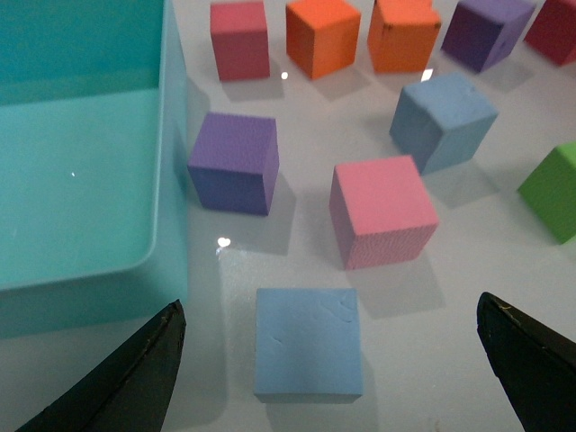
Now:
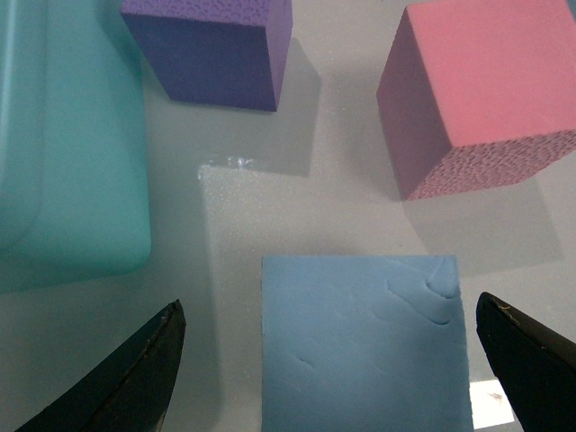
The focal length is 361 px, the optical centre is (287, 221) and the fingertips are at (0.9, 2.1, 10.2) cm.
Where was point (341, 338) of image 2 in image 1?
[296, 329]
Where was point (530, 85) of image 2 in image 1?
[396, 205]
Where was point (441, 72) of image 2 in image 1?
[351, 198]
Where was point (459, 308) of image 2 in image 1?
[356, 314]
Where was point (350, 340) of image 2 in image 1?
[300, 330]
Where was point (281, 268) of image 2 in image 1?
[267, 294]
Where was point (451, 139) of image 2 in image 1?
[355, 231]
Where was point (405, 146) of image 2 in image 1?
[341, 236]
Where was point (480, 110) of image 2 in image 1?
[370, 216]
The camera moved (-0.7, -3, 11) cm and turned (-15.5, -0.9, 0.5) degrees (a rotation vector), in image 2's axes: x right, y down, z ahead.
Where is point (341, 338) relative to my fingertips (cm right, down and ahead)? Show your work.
In image 1: (296, 329)
Lens distortion: small
Corrected for the turn = (296, 329) rotated by (15.5, 0.9, -0.5) degrees = (302, 228)
Shift in y = 228 − 338 = -110 px
Pixels from centre = 228 − 221 = 7 px
Depth = (focal length × move down − pixels from centre × move ahead) ÷ shift = (361 × (-3) − 7 × 11) ÷ (-110) = (-1083 − 77) ÷ (-110) = -1160 ÷ (-110) = 10.5 cm
Right of the camera = (x − centre x) × depth ÷ focal length = (341 − 287) × 10.5 ÷ 361 = 1.6 cm
Down from the camera = (y − centre y) × depth ÷ focal length = (338 − 221) × 10.5 ÷ 361 = 3.4 cm
Offset = (right, down, depth) − fingertips = (1.6, 3.4, 10.5) − (0.9, 2.1, 10.2) = (0.7, 1.3, 0.3) cm
Would the fingertips close on that exact spot? maybe
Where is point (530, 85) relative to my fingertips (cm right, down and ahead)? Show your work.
In image 1: (396, 205)
Lens distortion: small
Corrected for the turn = (396, 205) rotated by (15.5, 0.9, -0.5) degrees = (407, 102)
Shift in x = 407 − 530 = -123 px
Pixels from centre = 407 − 287 = 120 px
Depth = (focal length × move right − pixels from centre × move ahead) ÷ shift = (361 × (-0.7) − 120 × 11) ÷ (-123) = (-252.7 − 1320) ÷ (-123) = -1572.7 ÷ (-123) = 12.8 cm
Right of the camera = (x − centre x) × depth ÷ focal length = (530 − 287) × 12.8 ÷ 361 = 8.6 cm
Down from the camera = (y − centre y) × depth ÷ focal length = (85 − 221) × 12.8 ÷ 361 = -4.8 cm
Offset = (right, down, depth) − fingertips = (8.6, -4.8, 12.8) − (0.9, 2.1, 10.2) = (7.7, -6.9, 2.6) cm
Would the fingertips close on that exact spot? no
